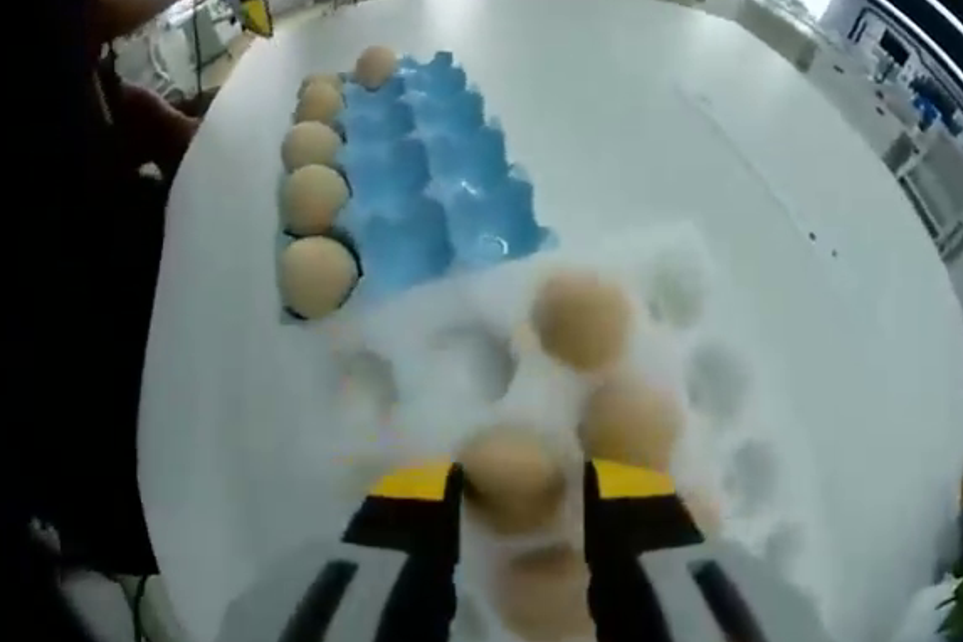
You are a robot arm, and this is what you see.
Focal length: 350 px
Camera-wise, the blue egg tray or the tan egg at [582, 316], which is closer? Answer: Closer: the tan egg
How wide does the tan egg at [582, 316] measure? Answer: 4.3 cm, roughly.
Work out how far the blue egg tray at [441, 204] is from the tan egg at [582, 316]. Answer: About 9.1 cm, straight-line.
